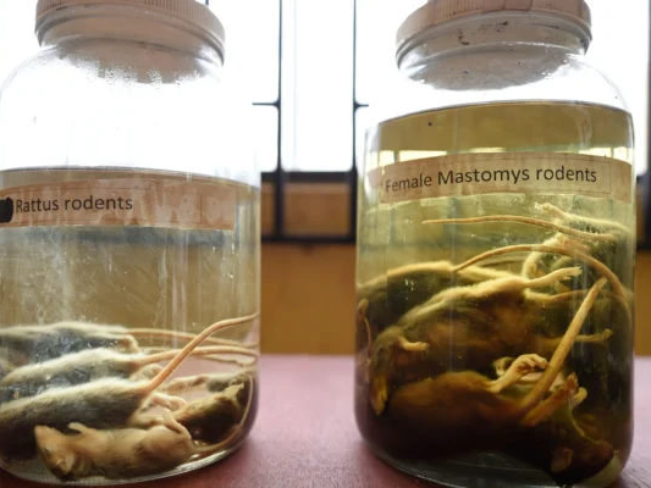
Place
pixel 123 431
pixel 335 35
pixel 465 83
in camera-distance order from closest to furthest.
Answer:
pixel 123 431 → pixel 465 83 → pixel 335 35

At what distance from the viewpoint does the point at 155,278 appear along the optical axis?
25cm

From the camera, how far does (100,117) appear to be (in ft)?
0.83

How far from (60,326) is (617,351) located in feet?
0.93

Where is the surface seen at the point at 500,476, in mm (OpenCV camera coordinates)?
(81, 108, 223)

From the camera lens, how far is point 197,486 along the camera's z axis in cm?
23

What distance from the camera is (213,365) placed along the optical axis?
0.27 metres

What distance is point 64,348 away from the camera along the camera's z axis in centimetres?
23

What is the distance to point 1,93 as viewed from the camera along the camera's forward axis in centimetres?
28

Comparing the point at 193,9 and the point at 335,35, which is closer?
the point at 193,9

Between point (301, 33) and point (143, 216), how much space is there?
0.74 metres

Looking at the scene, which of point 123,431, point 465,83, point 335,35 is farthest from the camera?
point 335,35

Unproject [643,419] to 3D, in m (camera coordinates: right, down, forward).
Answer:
(0.24, 0.13, 0.37)

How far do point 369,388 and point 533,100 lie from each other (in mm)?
180

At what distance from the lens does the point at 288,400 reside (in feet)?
1.30

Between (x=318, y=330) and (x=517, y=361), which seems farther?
(x=318, y=330)

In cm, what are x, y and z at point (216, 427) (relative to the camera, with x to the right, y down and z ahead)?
(-6, 10, 26)

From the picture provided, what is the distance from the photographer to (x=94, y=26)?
242mm

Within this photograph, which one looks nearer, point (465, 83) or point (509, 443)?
point (509, 443)

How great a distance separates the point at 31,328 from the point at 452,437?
0.22 meters

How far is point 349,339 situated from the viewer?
2.85 ft

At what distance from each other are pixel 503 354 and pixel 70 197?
8.8 inches

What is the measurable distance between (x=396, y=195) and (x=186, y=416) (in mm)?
160
